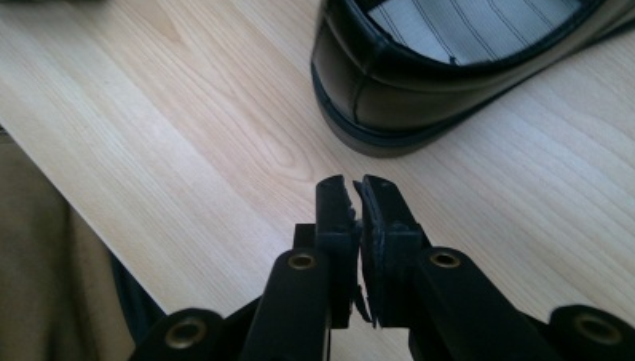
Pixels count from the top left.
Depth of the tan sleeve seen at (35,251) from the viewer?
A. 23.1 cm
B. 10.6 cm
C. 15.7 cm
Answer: A.
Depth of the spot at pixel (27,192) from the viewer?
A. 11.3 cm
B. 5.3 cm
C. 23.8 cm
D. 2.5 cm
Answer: C.
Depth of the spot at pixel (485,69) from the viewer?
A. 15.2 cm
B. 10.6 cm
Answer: B.
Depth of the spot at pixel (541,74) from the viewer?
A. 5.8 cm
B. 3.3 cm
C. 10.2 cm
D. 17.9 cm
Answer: D.
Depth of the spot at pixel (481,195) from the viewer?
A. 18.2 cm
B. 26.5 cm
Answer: A.
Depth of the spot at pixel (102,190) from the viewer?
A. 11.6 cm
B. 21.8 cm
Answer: B.
